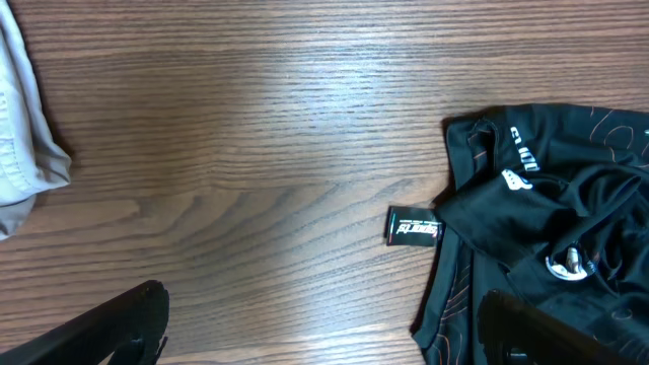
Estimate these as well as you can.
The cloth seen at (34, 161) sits 170 millimeters from the camera.
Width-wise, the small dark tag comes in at 28 millimeters.
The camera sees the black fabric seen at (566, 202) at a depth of 224 millimeters.
